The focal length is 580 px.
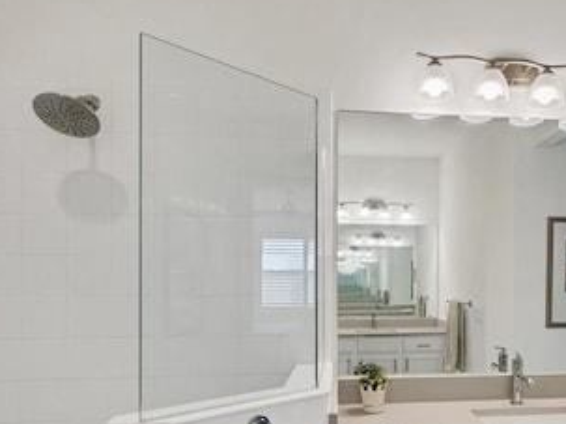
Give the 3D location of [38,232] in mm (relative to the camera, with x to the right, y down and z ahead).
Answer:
(-867, 91, 2330)

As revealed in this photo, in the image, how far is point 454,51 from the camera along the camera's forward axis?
7.83 feet

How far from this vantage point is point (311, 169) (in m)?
1.97

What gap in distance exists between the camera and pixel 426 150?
2.44 m

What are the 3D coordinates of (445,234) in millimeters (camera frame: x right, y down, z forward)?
(715, 97, 2464)

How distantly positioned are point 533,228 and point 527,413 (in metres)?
0.80

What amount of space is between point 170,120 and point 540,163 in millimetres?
1584

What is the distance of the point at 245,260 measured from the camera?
5.81 feet

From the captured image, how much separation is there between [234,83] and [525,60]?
1.29 meters

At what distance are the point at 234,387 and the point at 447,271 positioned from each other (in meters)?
1.16

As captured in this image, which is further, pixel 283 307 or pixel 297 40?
pixel 297 40

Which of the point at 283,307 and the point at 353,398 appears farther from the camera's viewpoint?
the point at 353,398

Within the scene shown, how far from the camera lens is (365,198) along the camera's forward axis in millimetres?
2418

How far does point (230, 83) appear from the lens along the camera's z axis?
179 centimetres

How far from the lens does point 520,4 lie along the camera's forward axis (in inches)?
93.3

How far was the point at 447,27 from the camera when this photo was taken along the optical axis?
239 centimetres

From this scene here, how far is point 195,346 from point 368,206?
1.06m

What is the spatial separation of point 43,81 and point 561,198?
6.88 feet

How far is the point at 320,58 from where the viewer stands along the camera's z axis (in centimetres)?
242

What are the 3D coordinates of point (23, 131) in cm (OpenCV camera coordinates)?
(-91, -27, 237)
